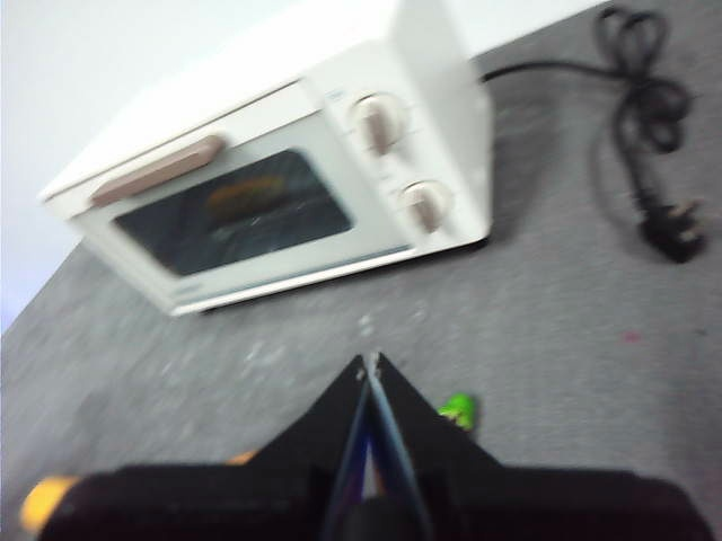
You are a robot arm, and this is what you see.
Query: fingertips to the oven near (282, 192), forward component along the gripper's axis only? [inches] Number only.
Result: 11.2
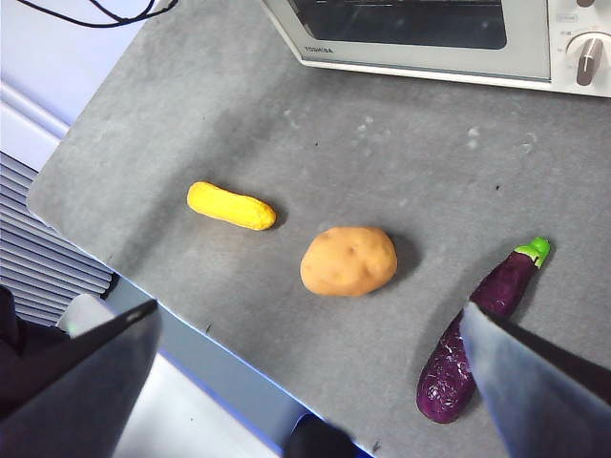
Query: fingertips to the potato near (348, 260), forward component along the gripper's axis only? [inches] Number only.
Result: 8.5
